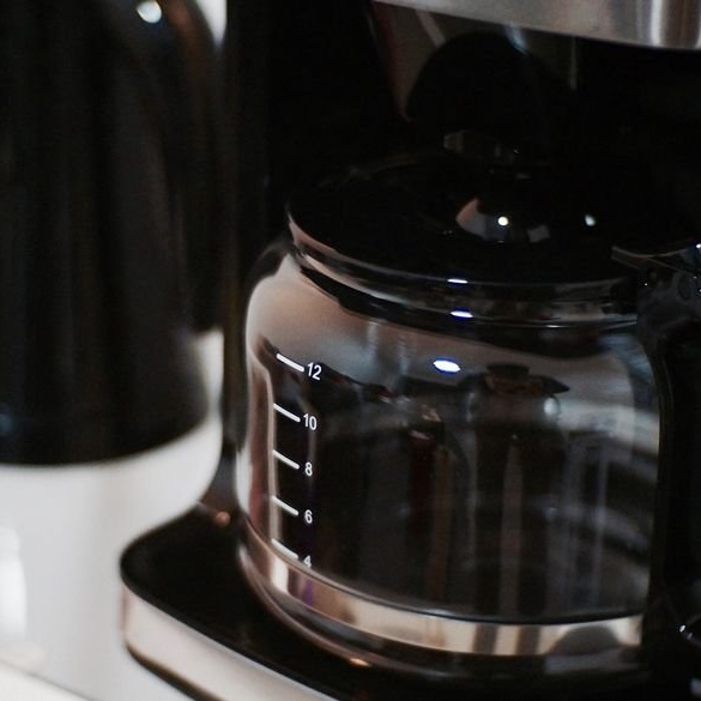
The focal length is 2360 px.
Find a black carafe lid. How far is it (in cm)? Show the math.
Location: (461, 236)
Opposite edges: (291, 206), (630, 273)
Apparent size = √((630 - 291)² + (273 - 206)²) = 346 px
Actual size ≈ 11.8 cm
Depth = focal length × actual size / apparent size = 2360 × 11.8 / 346 = 80.5 cm
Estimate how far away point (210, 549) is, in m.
0.907
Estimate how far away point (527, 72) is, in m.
0.816
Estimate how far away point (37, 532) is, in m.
0.987
